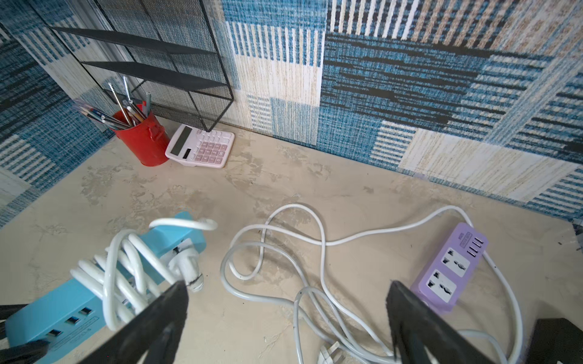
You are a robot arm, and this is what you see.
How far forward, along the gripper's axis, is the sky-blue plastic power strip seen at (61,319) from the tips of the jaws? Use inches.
about 1.5 in
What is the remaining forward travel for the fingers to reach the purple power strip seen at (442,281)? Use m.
about 0.164 m
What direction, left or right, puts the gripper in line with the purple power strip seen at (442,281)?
right
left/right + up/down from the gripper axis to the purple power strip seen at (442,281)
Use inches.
right 9.6 in, down 7.6 in
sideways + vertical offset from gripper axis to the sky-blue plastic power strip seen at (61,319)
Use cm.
left 18.8 cm, down 8.3 cm
